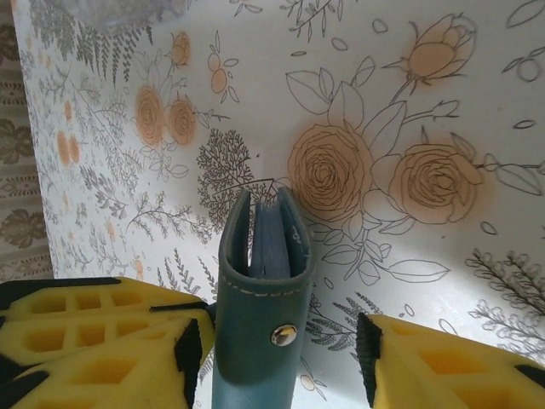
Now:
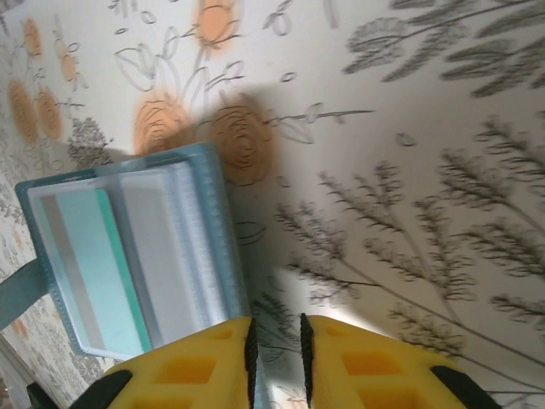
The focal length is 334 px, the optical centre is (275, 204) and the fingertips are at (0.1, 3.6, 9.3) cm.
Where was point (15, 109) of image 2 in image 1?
[141, 112]
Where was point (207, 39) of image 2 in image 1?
[417, 74]
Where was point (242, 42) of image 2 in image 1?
[465, 82]
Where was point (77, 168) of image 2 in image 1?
[204, 175]
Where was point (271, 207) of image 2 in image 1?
[463, 251]
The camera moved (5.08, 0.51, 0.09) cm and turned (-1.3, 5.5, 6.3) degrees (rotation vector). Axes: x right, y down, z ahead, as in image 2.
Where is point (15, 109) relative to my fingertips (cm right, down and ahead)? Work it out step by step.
Same point in image 1: (141, 112)
Lens distortion: small
Corrected for the turn = (141, 112) rotated by (1.3, -5.5, -6.3) degrees = (91, 117)
Disparity in x = 91 - 15 = 76 px
Pixels from centre = 91 - 275 = -184 px
Depth = (focal length · move right - pixels from centre · move ahead) / disparity = (334 · 5.08 - (-184) · 0.09) / 76 = (1696.72 - (-16.56)) / 76 = 1713.28 / 76 = 22.5 cm
Right of the camera ≈ -17.7 cm
Down from the camera ≈ -6.5 cm
Offset = (right, down, depth) - fingertips = (-17.7, -6.5, 22.5) - (0.1, 3.6, 9.3) = (-17.8, -10.1, 13.2) cm
Is that point where the fingertips would close? no
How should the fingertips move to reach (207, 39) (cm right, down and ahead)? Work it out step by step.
Same point in image 1: (417, 74)
Lens distortion: small
Corrected for the turn = (417, 74) rotated by (1.3, -5.5, -6.3) degrees = (367, 57)
Disparity in x = 367 - 207 = 160 px
Pixels from centre = 367 - 275 = 92 px
Depth = (focal length · move right - pixels from centre · move ahead) / disparity = (334 · 5.08 - 92 · 0.09) / 160 = (1696.72 - 8.28) / 160 = 1688.44 / 160 = 10.6 cm
Right of the camera = (x - centre x) · depth / focal length = (207 - 275) · 10.6 / 334 = -2.2 cm
Down from the camera = (y - centre y) · depth / focal length = (39 - 204) · 10.6 / 334 = -5.2 cm
Offset = (right, down, depth) - fingertips = (-2.2, -5.2, 10.6) - (0.1, 3.6, 9.3) = (-2.3, -8.8, 1.3) cm
Is that point where the fingertips would close? no
